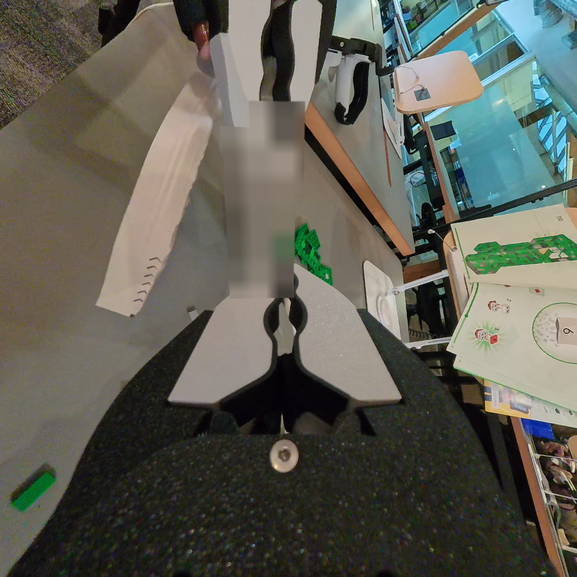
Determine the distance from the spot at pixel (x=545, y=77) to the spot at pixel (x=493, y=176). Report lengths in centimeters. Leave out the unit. 191.8
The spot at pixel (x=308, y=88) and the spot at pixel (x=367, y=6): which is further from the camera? spot at pixel (x=367, y=6)
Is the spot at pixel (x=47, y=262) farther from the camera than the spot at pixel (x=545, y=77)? nope
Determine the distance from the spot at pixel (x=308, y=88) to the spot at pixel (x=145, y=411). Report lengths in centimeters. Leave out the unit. 20.3
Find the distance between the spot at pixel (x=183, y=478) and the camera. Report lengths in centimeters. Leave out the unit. 4.6
